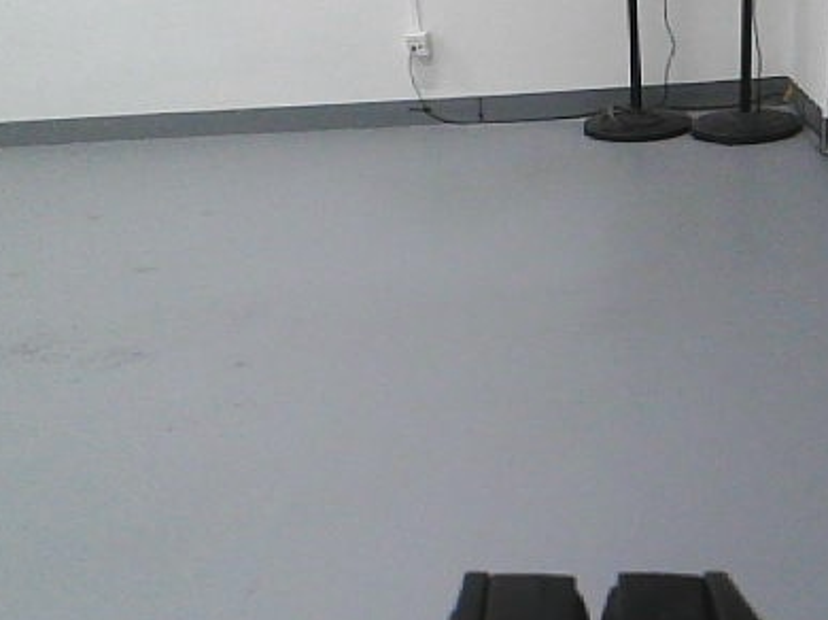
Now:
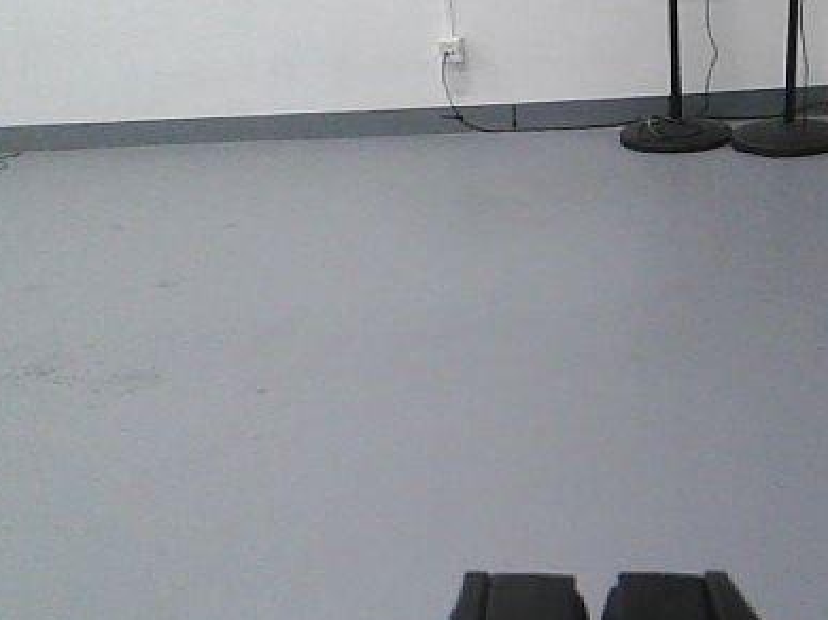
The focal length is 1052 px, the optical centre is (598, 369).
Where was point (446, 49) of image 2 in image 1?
[414, 44]
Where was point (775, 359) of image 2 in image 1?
[727, 329]
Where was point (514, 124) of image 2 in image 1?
[481, 116]
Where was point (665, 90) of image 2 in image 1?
[625, 81]
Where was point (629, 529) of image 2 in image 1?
[588, 481]
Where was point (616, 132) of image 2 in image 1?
[580, 123]
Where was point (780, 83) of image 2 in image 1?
[735, 75]
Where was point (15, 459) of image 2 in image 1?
[6, 430]
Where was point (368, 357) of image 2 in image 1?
[341, 333]
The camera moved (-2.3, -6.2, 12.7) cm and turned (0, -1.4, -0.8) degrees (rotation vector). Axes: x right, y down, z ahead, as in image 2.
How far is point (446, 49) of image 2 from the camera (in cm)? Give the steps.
Match in image 1: (414, 44)
Lens distortion: small
With the camera's turn undone = (414, 44) rotated by (0, 1.4, 0.8) degrees = (445, 43)
Shift in y = 43 - 49 = -6 px, too small to triangulate
Estimated depth: about 367.8 cm
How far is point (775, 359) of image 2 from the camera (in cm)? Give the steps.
Match in image 1: (727, 329)
Lens distortion: small
With the camera's turn undone = (727, 329) rotated by (0, 1.4, 0.8) degrees = (754, 331)
Shift in y = 331 - 359 = -28 px
Pixels from centre = 331 - 369 = -38 px
Depth = (focal length * move down - pixels from centre * move ahead) / shift = (1052 * (-6.2) - (-38) * 12.7) / (-28) = (-6522.4 - (-482.6)) / (-28) = -6039.8 / (-28) = 215.7 cm
